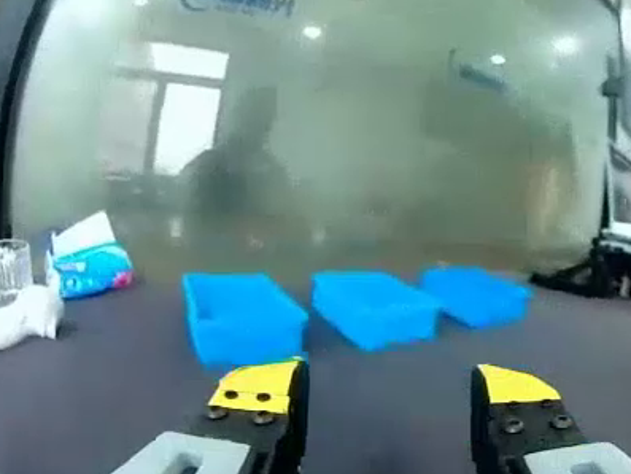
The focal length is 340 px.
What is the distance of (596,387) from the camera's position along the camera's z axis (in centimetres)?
24.1

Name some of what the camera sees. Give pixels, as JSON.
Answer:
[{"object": "tissue pack", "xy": [91, 269]}]

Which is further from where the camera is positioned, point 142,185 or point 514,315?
point 142,185

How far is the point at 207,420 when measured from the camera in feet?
0.243

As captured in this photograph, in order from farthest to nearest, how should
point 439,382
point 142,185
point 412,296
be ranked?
point 142,185 → point 412,296 → point 439,382

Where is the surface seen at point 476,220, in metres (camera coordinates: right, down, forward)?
(0.413, -0.043, 0.802)

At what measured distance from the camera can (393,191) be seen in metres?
0.700

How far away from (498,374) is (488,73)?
906 mm

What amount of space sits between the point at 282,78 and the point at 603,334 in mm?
711

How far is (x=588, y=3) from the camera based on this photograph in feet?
2.907

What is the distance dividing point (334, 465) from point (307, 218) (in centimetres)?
49.0

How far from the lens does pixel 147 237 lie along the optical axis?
21.30 inches

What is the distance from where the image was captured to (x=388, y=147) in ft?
2.217

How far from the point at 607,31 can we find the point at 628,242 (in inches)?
54.56

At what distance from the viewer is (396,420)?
9.52 inches

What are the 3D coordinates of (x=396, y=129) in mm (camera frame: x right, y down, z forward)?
(166, -228, 675)

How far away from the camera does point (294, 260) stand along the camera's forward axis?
0.649 metres

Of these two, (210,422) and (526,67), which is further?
(526,67)
